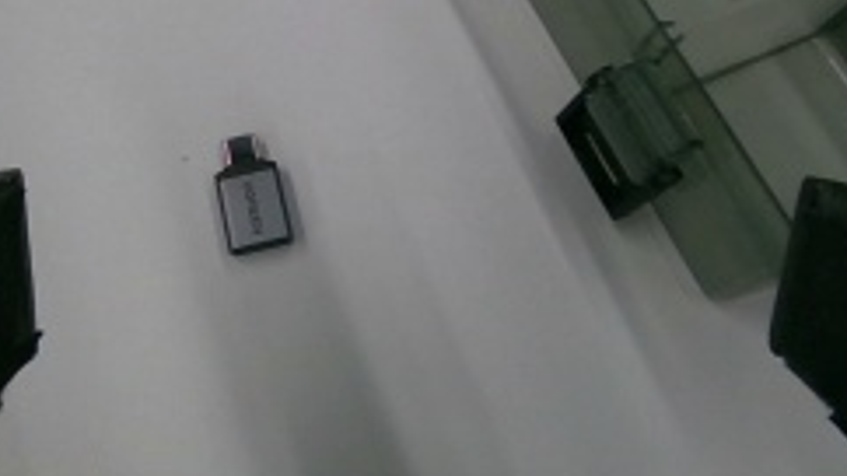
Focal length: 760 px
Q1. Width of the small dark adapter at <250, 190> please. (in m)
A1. 0.013 m

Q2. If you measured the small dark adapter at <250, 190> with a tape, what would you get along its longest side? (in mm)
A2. 26 mm

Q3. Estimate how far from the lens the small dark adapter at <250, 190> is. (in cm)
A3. 17.0 cm

